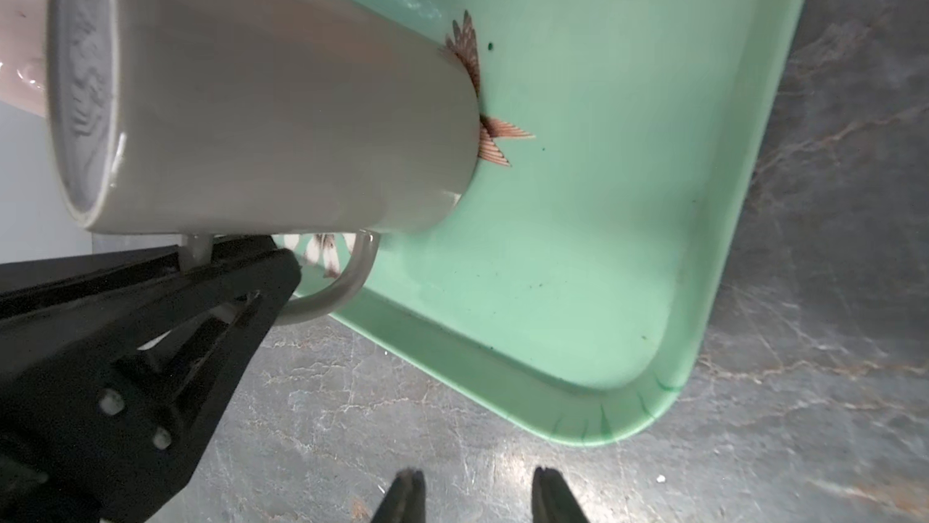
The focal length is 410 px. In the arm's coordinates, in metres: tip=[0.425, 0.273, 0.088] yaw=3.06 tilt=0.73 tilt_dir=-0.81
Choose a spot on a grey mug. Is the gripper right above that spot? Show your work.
Grey mug: pixel (257, 97)
Spot straight below the gripper: (579, 405)
Error right in the picture ≈ -0.056 m
Error up in the picture ≈ 0.088 m
Picture right, in the arm's axes = (cos(yaw), sin(yaw)) = (cos(3.06), sin(3.06)) = (-0.997, 0.082)
Picture up, in the arm's axes = (-sin(yaw), cos(yaw)) = (-0.082, -0.997)
Move = error right · picture right + error up · picture up = -0.056 · (-0.997, 0.082) + 0.088 · (-0.082, -0.997) = (0.049, -0.092) m
Target = tip + move = (0.425, 0.273) + (0.049, -0.092) = (0.474, 0.181) m
Distance to move = √(0.049² + (-0.092)²) = 0.104 m
Lined up (within 0.02 m)? 0.104 ≥ 0.02, so no
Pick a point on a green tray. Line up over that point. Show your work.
Green tray: pixel (602, 173)
Spot straight below the gripper: (579, 405)
Error right in the picture ≈ 0.007 m
Error up in the picture ≈ 0.077 m
Picture right, in the arm's axes = (cos(yaw), sin(yaw)) = (cos(3.06), sin(3.06)) = (-0.997, 0.082)
Picture up, in the arm's axes = (-sin(yaw), cos(yaw)) = (-0.082, -0.997)
Move = error right · picture right + error up · picture up = 0.007 · (-0.997, 0.082) + 0.077 · (-0.082, -0.997) = (-0.013, -0.076) m
Target = tip + move = (0.425, 0.273) + (-0.013, -0.076) = (0.412, 0.197) m
Distance to move = √((-0.013)² + (-0.076)²) = 0.077 m
Lined up before moving (within 0.02 m)? 0.077 ≥ 0.02, so no
